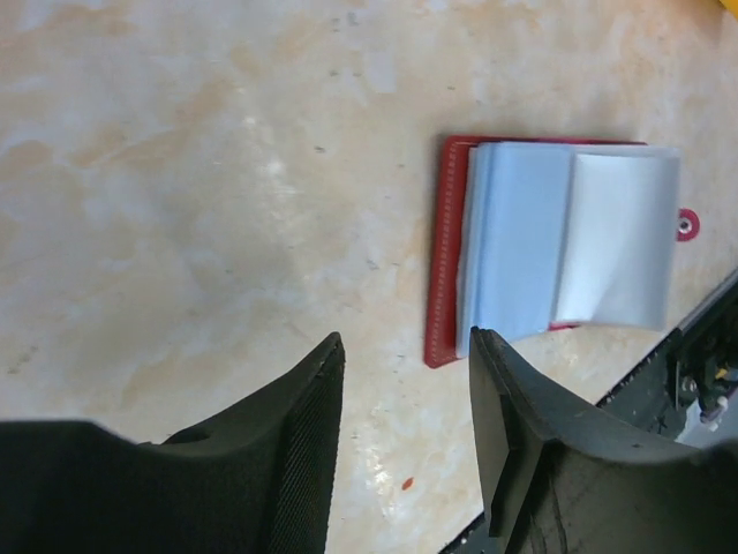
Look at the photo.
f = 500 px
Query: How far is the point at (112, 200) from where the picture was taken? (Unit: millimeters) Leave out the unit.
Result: 144
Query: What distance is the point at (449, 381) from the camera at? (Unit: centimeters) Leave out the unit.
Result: 24.2
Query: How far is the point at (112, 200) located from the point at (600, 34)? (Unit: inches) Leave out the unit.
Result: 9.3
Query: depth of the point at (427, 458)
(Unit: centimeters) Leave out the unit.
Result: 24.7
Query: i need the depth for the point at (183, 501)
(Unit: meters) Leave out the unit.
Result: 0.053
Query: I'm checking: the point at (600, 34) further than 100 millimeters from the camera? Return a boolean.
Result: true
